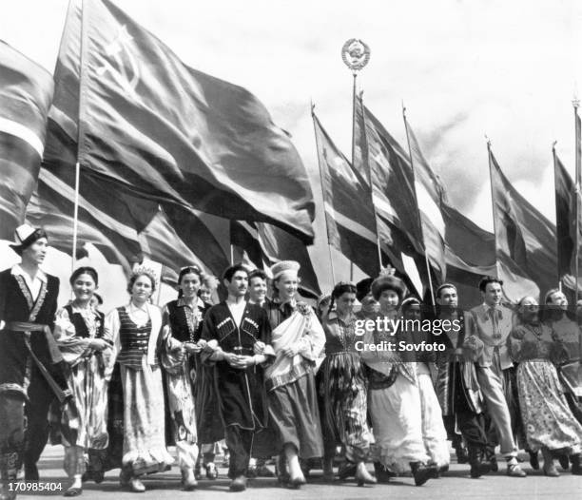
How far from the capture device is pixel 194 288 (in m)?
6.17

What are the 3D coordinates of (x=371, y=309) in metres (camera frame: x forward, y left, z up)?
(6.38, -0.61, -0.45)

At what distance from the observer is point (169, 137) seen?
288 inches

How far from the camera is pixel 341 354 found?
20.4ft

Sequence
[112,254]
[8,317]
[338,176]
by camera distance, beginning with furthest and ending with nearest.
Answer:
[338,176] → [112,254] → [8,317]

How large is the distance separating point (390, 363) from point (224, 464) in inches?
78.6

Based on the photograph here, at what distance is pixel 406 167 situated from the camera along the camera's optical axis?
33.8 feet

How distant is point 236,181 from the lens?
7750 millimetres

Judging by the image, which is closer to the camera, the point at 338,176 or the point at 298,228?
the point at 298,228

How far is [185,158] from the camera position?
24.2 feet

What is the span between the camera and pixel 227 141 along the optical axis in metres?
7.80

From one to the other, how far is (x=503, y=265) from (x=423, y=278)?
976mm

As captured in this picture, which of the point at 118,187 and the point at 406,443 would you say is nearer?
the point at 406,443

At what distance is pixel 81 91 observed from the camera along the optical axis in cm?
685

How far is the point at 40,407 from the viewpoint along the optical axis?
17.6 feet

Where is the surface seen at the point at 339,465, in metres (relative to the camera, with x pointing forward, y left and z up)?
(6.63, -0.38, -1.72)

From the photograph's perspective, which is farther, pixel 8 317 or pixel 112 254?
pixel 112 254

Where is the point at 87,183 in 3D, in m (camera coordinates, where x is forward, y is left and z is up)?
(7.71, 1.88, 0.61)

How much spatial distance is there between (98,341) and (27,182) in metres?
1.58

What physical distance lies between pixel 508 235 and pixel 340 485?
17.3 ft

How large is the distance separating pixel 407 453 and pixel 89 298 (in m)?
2.47

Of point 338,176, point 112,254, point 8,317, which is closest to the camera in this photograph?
point 8,317

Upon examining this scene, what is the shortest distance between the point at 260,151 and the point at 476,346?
2.79 m
